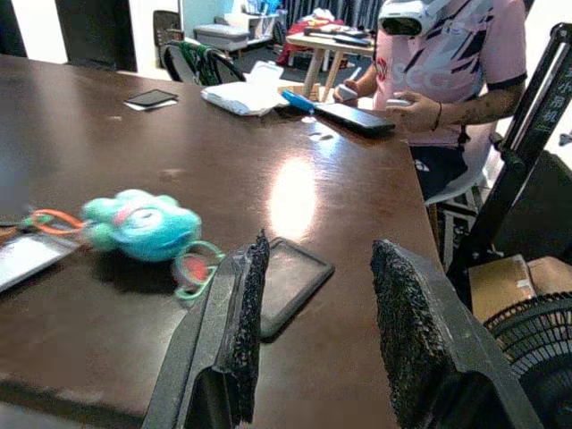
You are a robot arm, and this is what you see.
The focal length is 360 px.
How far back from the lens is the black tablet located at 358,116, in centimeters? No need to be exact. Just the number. 67
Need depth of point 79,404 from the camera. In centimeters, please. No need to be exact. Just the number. 18
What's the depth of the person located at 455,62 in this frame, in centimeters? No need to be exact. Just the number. 88
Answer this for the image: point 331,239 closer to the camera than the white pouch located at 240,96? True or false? True.
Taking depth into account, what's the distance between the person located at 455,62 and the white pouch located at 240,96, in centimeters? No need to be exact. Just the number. 56
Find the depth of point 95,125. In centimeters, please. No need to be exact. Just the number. 53
